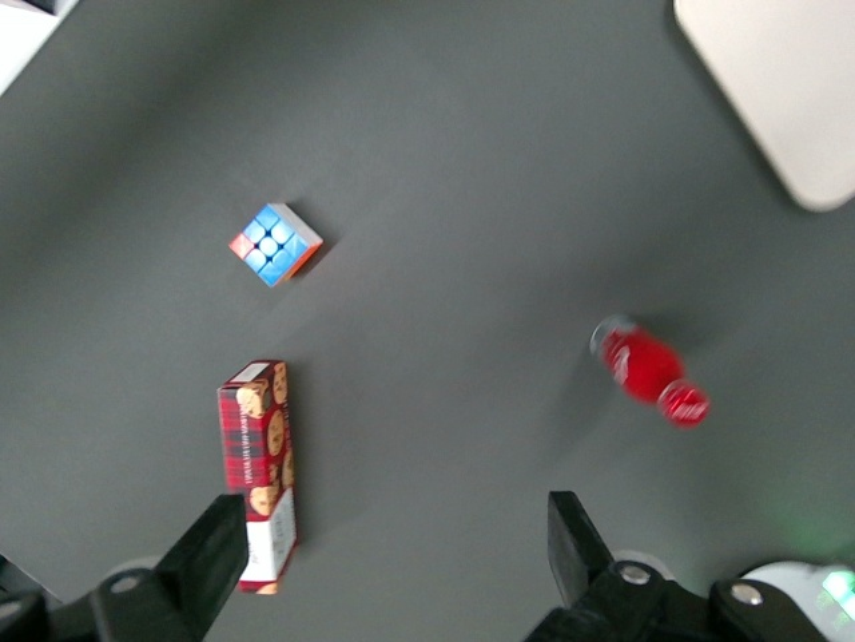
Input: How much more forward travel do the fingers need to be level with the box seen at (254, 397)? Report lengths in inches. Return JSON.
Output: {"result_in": 13.2}
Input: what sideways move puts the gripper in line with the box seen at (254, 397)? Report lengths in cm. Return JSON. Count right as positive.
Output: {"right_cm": -15.9}
